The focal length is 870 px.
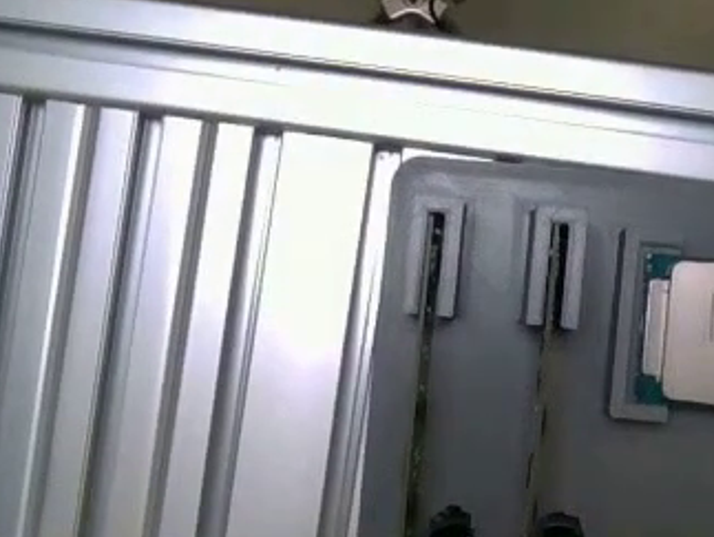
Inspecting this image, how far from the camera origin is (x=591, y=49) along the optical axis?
113.2 cm

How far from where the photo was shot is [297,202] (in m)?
0.284

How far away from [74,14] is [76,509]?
0.161 metres

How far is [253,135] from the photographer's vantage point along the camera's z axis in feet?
0.943

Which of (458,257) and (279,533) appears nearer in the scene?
(458,257)

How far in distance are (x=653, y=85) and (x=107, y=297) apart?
18.8cm

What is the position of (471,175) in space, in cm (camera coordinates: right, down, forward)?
(3.6, -2.9, 27.2)

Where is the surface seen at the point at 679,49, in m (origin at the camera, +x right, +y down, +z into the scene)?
(0.426, -0.289, 1.119)

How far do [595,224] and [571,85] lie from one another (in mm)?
46

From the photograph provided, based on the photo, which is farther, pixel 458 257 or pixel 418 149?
pixel 418 149

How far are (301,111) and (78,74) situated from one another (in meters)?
0.074

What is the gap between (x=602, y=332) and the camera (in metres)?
0.264

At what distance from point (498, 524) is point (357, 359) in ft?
0.224

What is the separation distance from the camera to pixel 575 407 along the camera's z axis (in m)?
0.264

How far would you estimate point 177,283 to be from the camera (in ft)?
0.939

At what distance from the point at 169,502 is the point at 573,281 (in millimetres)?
147

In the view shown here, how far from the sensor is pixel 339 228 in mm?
282

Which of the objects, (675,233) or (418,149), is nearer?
(675,233)

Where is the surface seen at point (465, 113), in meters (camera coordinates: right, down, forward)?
(0.035, -0.050, 0.279)

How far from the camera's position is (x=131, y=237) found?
0.292m

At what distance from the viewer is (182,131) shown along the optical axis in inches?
11.35
